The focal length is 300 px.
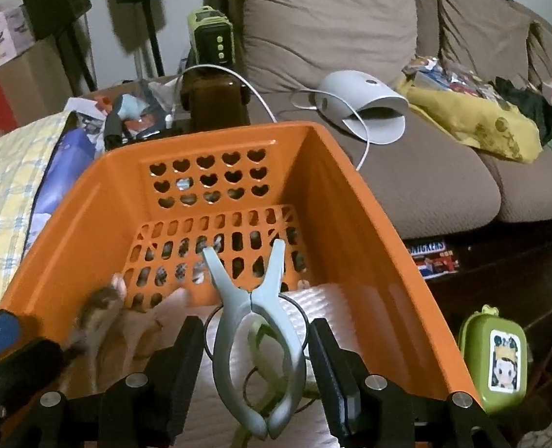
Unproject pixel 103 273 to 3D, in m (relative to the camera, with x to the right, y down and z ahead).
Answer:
(-0.150, 0.042, 0.228)

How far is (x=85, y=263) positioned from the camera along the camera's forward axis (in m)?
0.20

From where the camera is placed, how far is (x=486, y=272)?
2.708 feet

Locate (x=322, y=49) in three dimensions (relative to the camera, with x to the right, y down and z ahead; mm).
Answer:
(125, -443, 662)

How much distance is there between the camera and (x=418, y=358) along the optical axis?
10.4 cm

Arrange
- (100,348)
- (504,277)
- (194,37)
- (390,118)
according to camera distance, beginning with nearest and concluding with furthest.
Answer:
1. (100,348)
2. (194,37)
3. (390,118)
4. (504,277)

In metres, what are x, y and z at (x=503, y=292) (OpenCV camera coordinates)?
(0.773, 0.210, 0.774)

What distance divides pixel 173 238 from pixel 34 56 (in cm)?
74.4

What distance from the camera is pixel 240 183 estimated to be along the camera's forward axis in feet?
1.00

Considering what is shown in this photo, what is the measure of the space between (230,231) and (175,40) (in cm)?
96.9

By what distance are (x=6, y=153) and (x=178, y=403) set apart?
41.1 centimetres

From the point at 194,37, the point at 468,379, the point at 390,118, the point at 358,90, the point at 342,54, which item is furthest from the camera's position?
the point at 342,54

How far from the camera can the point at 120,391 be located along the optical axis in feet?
0.21

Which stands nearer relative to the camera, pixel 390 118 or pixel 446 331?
pixel 446 331

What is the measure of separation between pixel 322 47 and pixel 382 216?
26.35 inches

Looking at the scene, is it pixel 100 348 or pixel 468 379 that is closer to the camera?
pixel 468 379

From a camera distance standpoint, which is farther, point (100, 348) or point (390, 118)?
point (390, 118)

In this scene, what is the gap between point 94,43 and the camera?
0.80 meters

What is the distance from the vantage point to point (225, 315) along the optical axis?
0.374ft

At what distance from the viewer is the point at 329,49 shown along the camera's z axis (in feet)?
2.18

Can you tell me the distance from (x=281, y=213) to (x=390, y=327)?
0.19 meters

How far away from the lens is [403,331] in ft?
0.39

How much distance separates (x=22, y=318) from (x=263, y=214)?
9.09 inches
